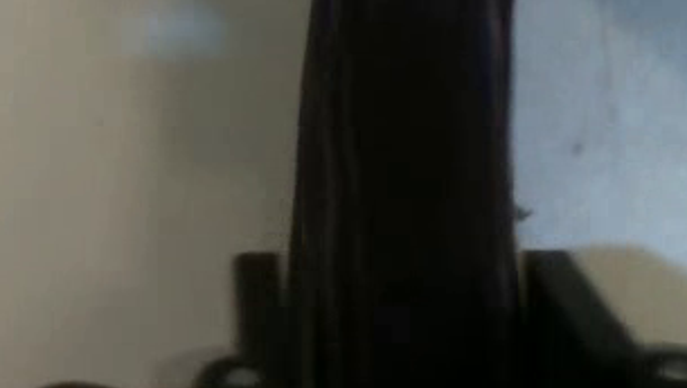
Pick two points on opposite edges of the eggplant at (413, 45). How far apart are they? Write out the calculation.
Actual size ≈ 2.5 cm
Edges: (306, 45), (509, 46)
Apparent size = √((509 - 306)² + (46 - 45)²) = 203 px
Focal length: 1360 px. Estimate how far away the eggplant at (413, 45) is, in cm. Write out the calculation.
Distance = focal length · actual size / apparent size = 1360 · 2.5 / 203 = 16.7 cm
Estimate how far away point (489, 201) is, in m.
0.164
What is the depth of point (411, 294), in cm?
16.2
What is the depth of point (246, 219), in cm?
22.7
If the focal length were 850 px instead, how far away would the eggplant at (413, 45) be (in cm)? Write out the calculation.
Distance = focal length · actual size / apparent size = 850 · 2.5 / 203 = 10.5 cm
